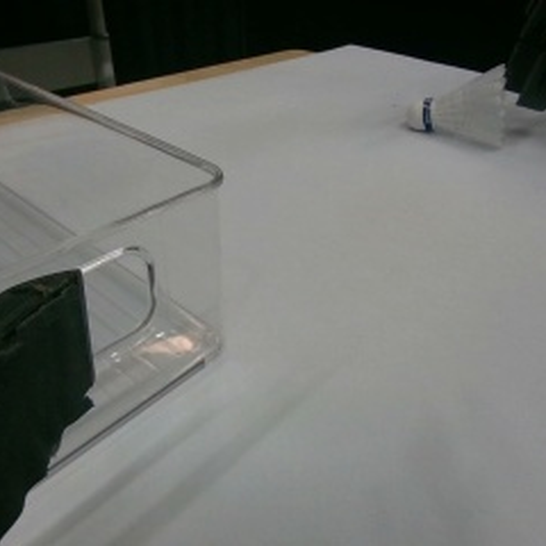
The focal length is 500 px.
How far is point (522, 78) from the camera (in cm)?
40.8
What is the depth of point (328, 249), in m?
0.27
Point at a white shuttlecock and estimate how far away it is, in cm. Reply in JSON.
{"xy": [462, 112], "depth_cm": 41.1}
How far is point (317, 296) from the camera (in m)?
0.24
